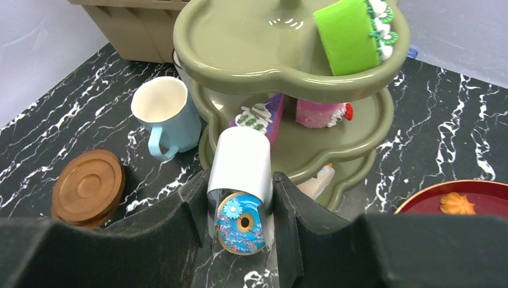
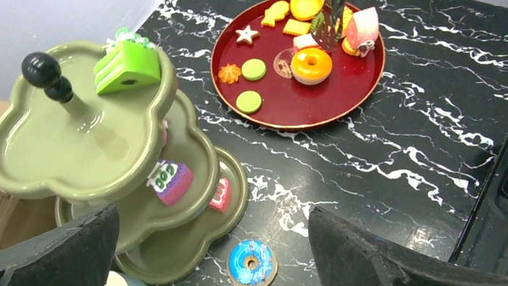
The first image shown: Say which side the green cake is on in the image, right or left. right
